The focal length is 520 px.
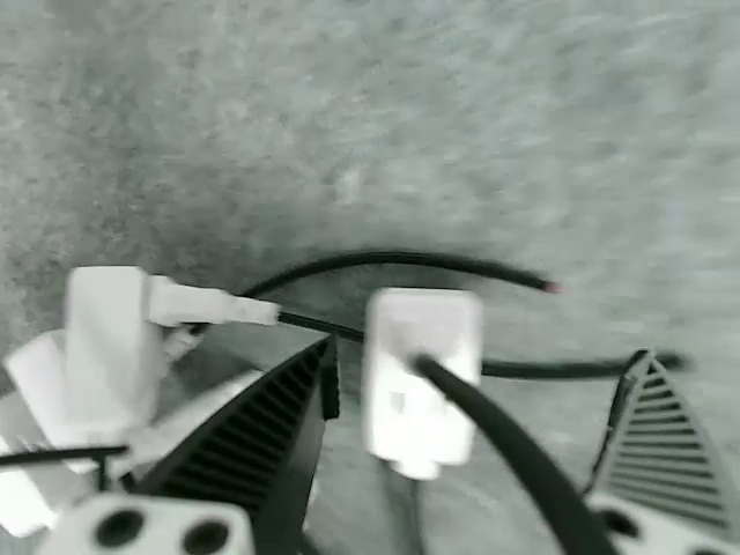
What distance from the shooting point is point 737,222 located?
0.468 feet

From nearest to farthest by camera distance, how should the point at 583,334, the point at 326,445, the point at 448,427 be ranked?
the point at 448,427 < the point at 583,334 < the point at 326,445

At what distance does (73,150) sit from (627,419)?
0.203 meters

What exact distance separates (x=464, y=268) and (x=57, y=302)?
158mm

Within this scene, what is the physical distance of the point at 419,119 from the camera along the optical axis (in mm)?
162

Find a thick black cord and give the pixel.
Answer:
(510, 456)

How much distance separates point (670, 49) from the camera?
0.467 feet

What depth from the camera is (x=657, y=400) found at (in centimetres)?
9.7

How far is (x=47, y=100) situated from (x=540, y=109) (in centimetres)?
18.0

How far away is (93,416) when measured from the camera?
15.4cm

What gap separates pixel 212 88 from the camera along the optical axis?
18.0cm

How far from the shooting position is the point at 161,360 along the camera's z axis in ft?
0.558

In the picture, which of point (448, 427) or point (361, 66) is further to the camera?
point (361, 66)

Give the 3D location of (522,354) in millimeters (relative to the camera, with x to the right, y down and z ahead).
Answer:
(47, 23, 161)

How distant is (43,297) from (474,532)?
0.183m

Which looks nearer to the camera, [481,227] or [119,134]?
[481,227]

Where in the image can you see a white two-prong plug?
(422, 382)

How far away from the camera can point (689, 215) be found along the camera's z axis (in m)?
0.145

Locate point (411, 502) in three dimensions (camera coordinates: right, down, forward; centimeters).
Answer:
(1.4, 7.5, 17.5)
